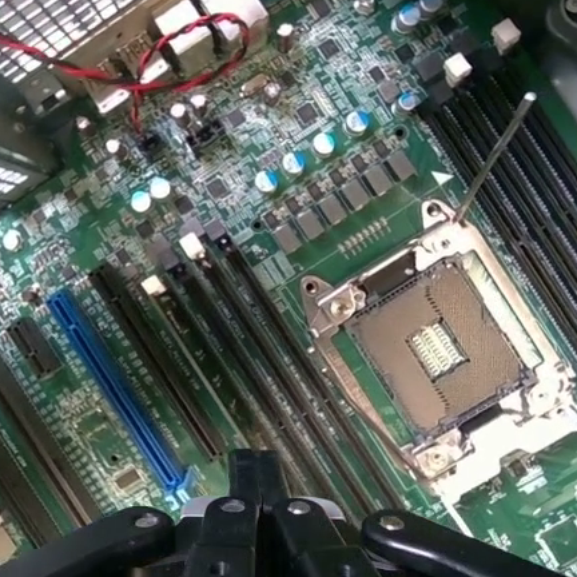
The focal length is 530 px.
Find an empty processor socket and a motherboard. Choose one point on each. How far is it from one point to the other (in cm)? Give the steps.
Empty processor socket: pixel (436, 339), depth ≈ 20.8 cm
Motherboard: pixel (226, 207), depth ≈ 21.3 cm
Gap in the image plane ≈ 9.9 cm
Depth gap = 21.3 - 20.8 = 0.5 cm
Distance = √(gap in the image plane² + depth gap²) = √(9.9² + 0.5²) = 9.9 cm
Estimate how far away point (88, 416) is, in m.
0.22
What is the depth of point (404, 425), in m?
0.21
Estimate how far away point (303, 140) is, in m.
0.21
